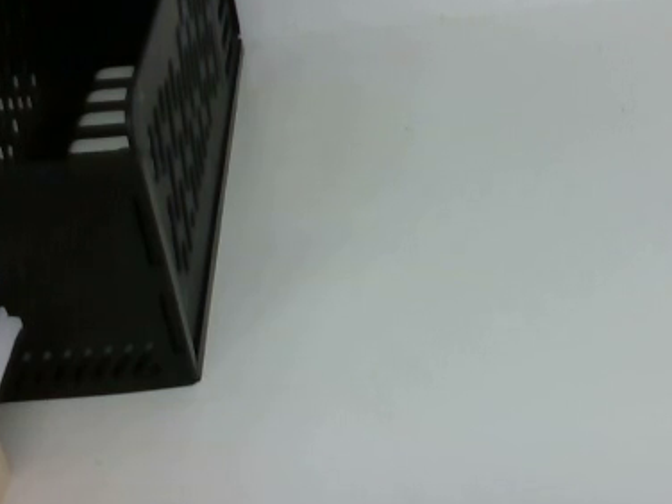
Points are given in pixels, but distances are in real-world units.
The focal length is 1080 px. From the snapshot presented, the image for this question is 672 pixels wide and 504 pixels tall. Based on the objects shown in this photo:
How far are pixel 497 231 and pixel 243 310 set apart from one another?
105 mm

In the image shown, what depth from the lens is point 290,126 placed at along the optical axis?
0.518 meters

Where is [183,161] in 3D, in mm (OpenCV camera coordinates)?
(-54, -32, 390)

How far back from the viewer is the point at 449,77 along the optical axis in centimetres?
53.9

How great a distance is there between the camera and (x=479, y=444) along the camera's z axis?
0.336 meters

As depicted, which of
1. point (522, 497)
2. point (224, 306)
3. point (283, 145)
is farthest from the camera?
point (283, 145)

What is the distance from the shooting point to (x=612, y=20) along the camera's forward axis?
1.859ft

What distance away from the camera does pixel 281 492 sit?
330mm

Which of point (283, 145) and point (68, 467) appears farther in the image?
point (283, 145)

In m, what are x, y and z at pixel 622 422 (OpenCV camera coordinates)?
(0.090, 0.054, 0.336)

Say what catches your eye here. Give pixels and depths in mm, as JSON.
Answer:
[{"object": "stand", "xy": [149, 188], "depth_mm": 328}]

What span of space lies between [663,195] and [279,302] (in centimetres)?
16.1

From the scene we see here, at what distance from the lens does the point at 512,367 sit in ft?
1.192

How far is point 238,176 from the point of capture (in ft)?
1.597

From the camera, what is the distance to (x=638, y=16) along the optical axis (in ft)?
1.859

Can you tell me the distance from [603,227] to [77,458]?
215 millimetres

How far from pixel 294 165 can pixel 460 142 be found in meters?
0.075

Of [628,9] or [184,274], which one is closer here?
[184,274]
